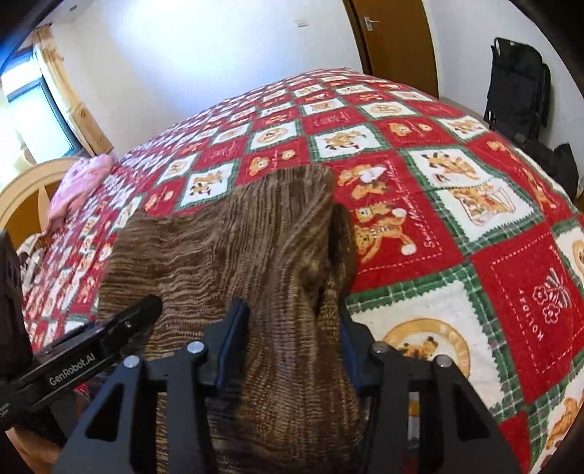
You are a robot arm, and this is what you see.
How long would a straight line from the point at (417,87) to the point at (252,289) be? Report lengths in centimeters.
255.3

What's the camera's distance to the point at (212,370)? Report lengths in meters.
0.065

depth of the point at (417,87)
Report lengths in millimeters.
1516

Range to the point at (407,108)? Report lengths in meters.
0.271

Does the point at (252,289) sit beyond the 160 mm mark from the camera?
No

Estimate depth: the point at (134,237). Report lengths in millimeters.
167

